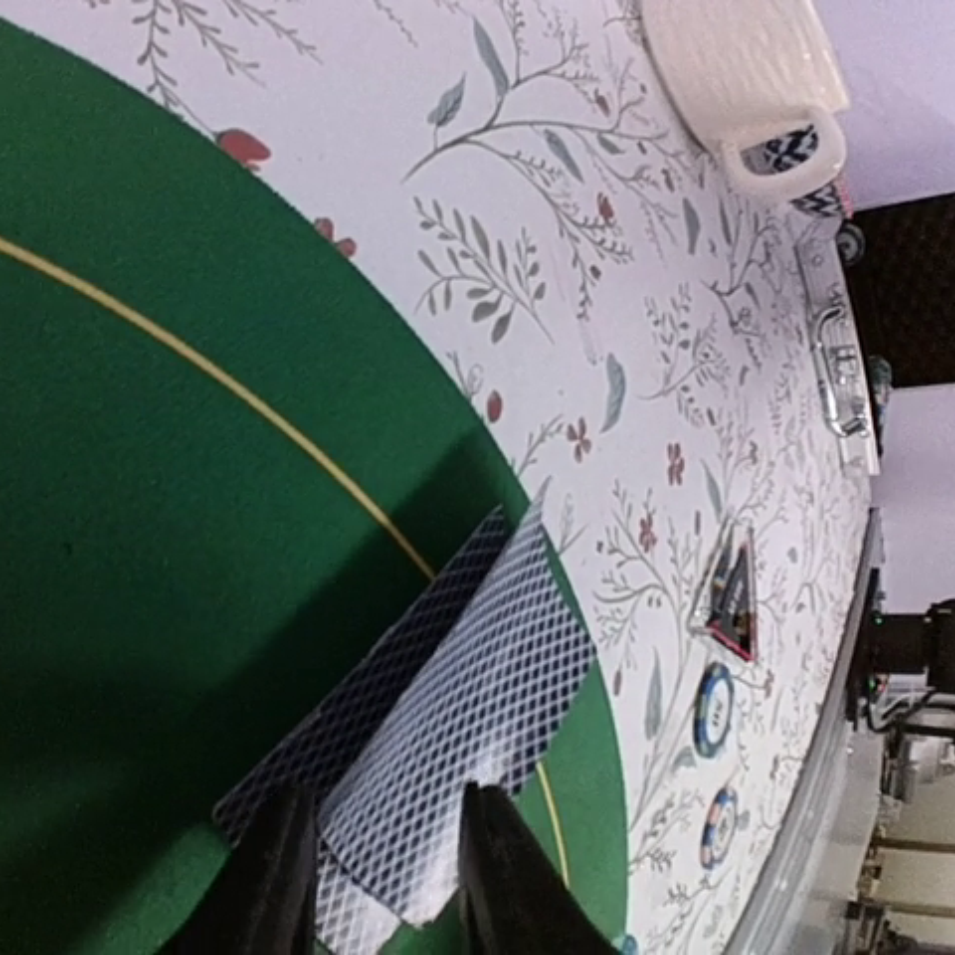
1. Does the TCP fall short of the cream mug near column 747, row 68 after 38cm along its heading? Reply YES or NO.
NO
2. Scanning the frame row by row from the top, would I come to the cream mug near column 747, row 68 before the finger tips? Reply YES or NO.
YES
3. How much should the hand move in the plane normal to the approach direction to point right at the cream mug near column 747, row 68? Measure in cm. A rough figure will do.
17cm to the right, then 15cm up
